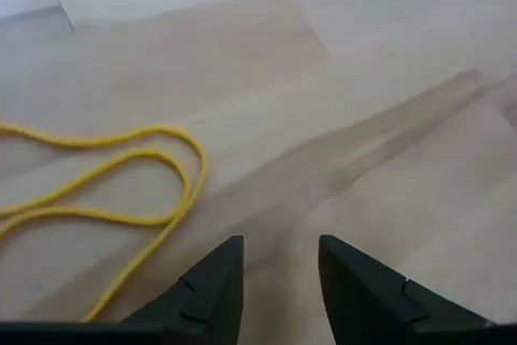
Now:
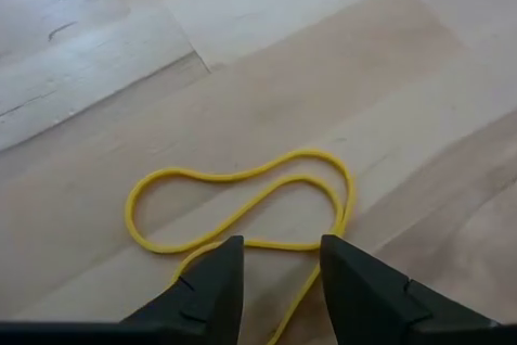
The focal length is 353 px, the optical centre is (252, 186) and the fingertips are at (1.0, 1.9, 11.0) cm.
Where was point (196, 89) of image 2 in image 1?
[55, 46]
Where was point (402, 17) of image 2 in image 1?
[279, 19]
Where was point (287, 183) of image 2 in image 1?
[138, 157]
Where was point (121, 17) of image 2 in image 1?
out of view
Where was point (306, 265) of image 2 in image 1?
[144, 239]
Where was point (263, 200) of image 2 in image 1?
[109, 171]
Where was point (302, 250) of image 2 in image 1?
[146, 224]
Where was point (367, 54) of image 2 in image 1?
[240, 47]
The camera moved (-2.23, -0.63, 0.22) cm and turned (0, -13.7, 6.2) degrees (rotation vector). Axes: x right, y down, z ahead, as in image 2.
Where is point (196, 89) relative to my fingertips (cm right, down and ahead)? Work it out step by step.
Match in image 1: (55, 46)
Lens distortion: small
With the camera's turn undone = (55, 46) rotated by (0, 13.7, -6.2) degrees = (142, 75)
Disparity in x = 142 - 196 = -54 px
Pixels from centre = 142 - 252 = -110 px
Depth = (focal length * move right - pixels from centre * move ahead) / disparity = (353 * (-2.23) - (-110) * 0.22) / (-54) = (-787.19 - (-24.2)) / (-54) = -762.99 / (-54) = 14.1 cm
Right of the camera = (x - centre x) * depth / focal length = (196 - 252) * 14.1 / 353 = -2.2 cm
Down from the camera = (y - centre y) * depth / focal length = (89 - 186) * 14.1 / 353 = -3.9 cm
From the fingertips = (right, down, depth) - fingertips = (-2.2, -3.9, 14.1) - (1.0, 1.9, 11.0) = (-3.2, -5.8, 3.1) cm
Would the fingertips close on that exact spot? no
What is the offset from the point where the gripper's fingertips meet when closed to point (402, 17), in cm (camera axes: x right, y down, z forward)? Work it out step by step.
Match in image 1: (279, 19)
Lens distortion: small
With the camera's turn undone = (279, 19) rotated by (0, 13.7, -6.2) degrees = (348, 5)
Disparity in x = 348 - 402 = -54 px
Pixels from centre = 348 - 252 = 96 px
Depth = (focal length * move right - pixels from centre * move ahead) / disparity = (353 * (-2.23) - 96 * 0.22) / (-54) = (-787.19 - 21.12) / (-54) = -808.31 / (-54) = 15.0 cm
Right of the camera: about 6.5 cm
Down from the camera: about -7.3 cm
From the fingertips = (right, down, depth) - fingertips = (6.5, -7.3, 15.0) - (1.0, 1.9, 11.0) = (5.5, -9.2, 4.0) cm
Would the fingertips close on that exact spot? no
